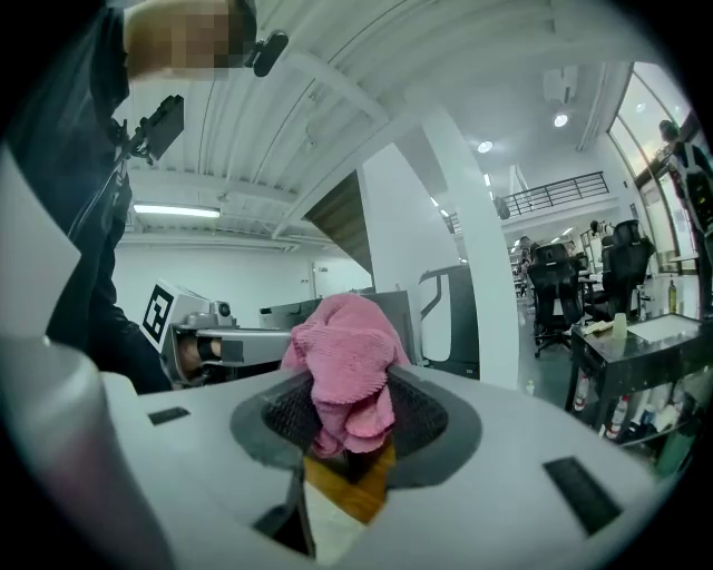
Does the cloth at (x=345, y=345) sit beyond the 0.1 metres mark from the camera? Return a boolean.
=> False
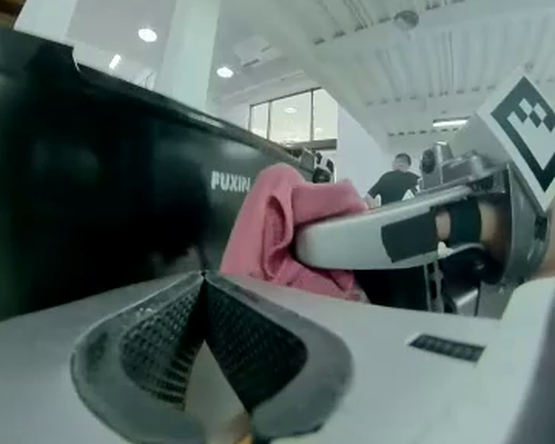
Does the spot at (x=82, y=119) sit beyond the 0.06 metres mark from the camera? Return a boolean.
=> True
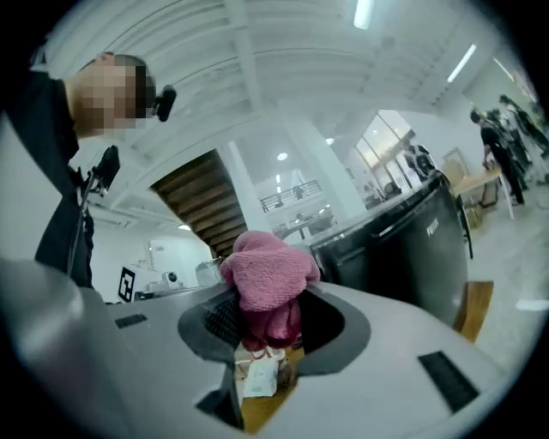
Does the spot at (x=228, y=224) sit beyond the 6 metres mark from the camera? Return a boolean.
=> False
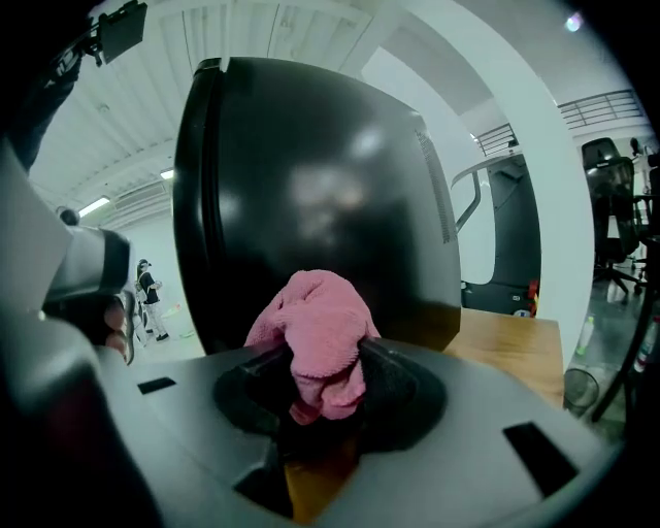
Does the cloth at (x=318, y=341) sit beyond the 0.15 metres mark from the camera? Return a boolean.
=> False
